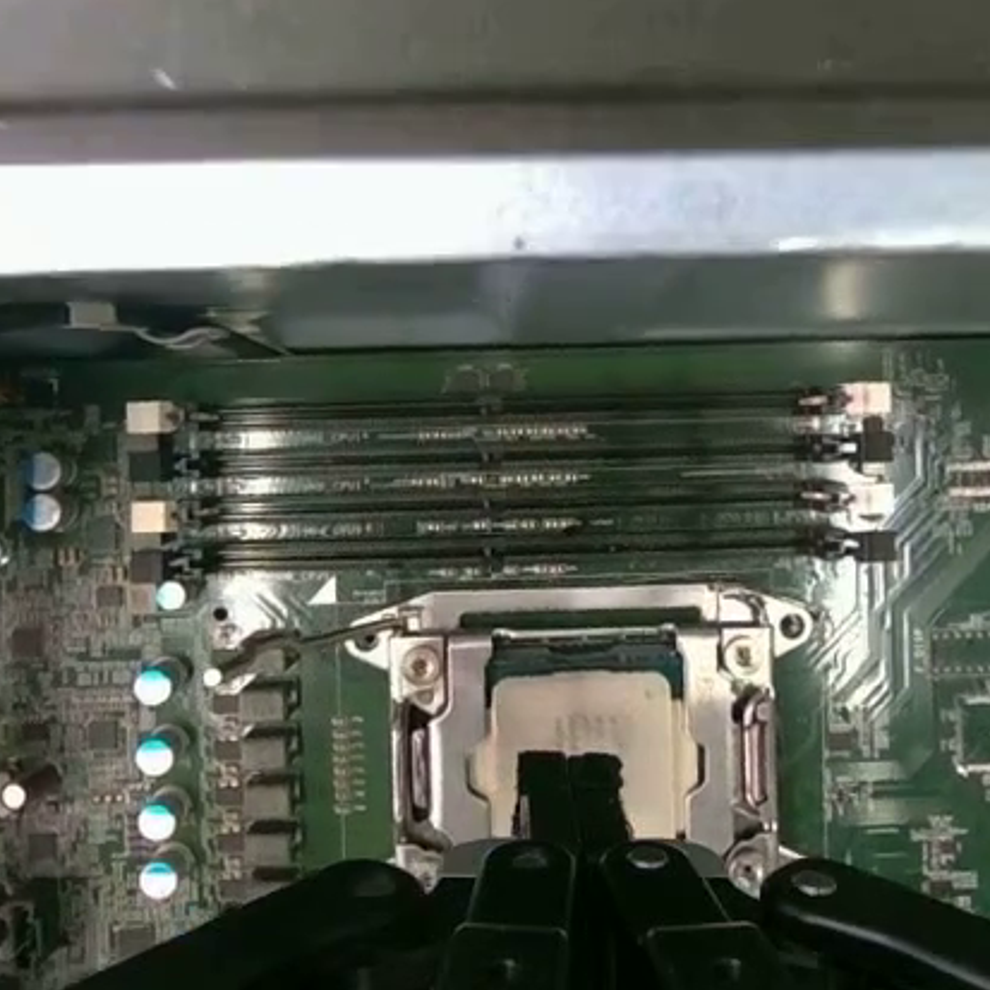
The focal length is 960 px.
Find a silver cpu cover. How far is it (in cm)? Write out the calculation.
Location: (650, 674)
Endpoints: (393, 723), (772, 737)
Apparent span = √((772 − 393)² + (737 − 723)²) = 379 px
Real span ≈ 8.2 cm
Depth = focal length × real span ÷ apparent span = 960 × 8.2 ÷ 379 = 20.8 cm
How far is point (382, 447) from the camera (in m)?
0.21
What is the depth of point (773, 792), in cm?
20.5
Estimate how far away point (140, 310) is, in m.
0.18
